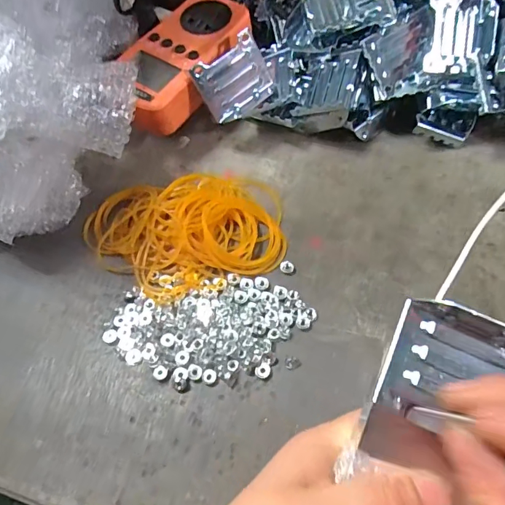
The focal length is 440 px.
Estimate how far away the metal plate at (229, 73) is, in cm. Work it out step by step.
Opposite edges: (246, 28), (217, 123)
Real size ≈ 7.6 cm
Size in pixels = sqrt((246 - 217)^2 + (123 - 28)^2) = 99 px
Distance = focal length * real size / size in pixels = 440 * 7.6 / 99 = 33.8 cm
